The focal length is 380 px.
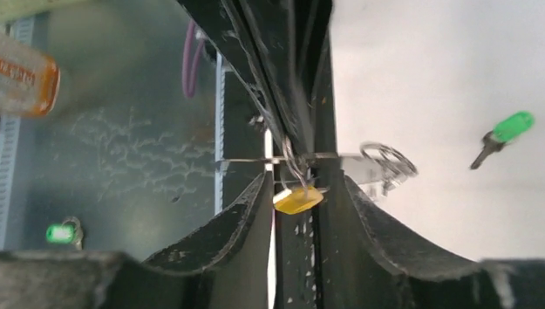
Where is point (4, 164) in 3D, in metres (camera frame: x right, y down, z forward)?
(-0.413, 0.015, 0.619)

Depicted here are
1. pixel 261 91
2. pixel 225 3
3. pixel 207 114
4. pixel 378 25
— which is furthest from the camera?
pixel 207 114

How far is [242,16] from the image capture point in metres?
0.136

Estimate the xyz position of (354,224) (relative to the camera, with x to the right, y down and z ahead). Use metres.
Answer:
(0.021, 0.017, 0.093)

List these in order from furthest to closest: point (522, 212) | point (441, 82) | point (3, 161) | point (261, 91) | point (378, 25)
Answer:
1. point (3, 161)
2. point (378, 25)
3. point (441, 82)
4. point (522, 212)
5. point (261, 91)

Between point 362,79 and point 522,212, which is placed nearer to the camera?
point 522,212

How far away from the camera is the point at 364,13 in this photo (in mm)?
501

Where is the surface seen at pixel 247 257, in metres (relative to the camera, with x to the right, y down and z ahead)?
(-0.005, 0.020, 0.075)

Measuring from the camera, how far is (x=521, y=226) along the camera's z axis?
0.402m

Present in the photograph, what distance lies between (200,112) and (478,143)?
0.366 m

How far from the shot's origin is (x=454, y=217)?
0.424m

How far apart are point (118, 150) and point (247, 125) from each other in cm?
19.8

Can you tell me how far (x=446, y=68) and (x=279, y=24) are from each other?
15.53 inches

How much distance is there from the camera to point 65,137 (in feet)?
1.954

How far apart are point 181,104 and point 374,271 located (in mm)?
516

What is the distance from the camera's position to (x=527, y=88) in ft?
1.390

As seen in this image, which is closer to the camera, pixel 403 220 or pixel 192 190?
pixel 403 220

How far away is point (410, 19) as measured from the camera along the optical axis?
481 millimetres

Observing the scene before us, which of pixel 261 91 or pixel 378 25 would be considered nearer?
pixel 261 91

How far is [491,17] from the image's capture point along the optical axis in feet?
1.478

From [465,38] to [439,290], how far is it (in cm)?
50.3

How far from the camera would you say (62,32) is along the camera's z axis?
64.0cm

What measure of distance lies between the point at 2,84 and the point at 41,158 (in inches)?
4.89
